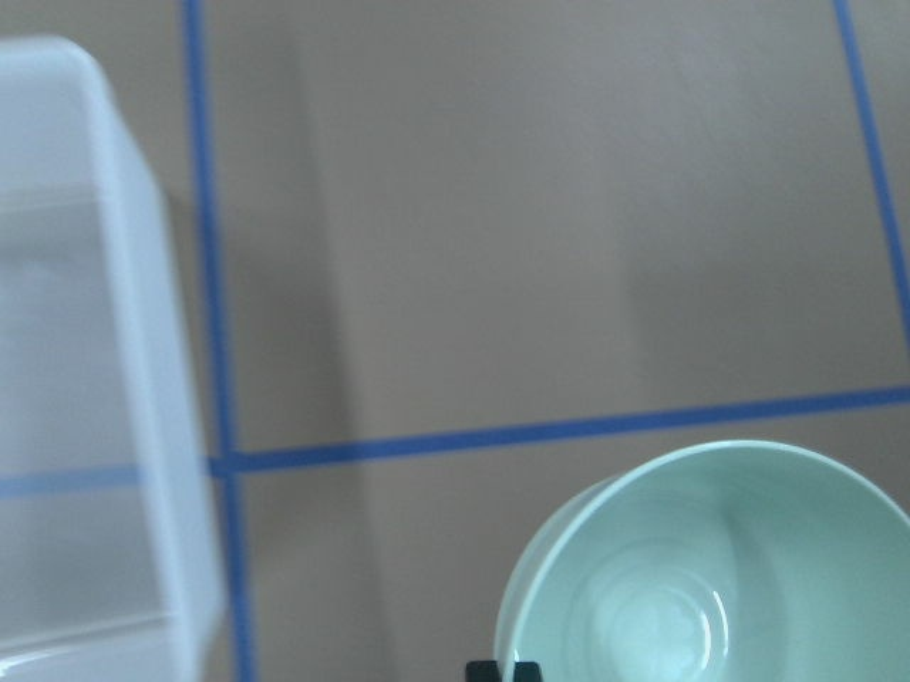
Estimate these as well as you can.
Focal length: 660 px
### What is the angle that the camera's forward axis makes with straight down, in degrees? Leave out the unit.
11

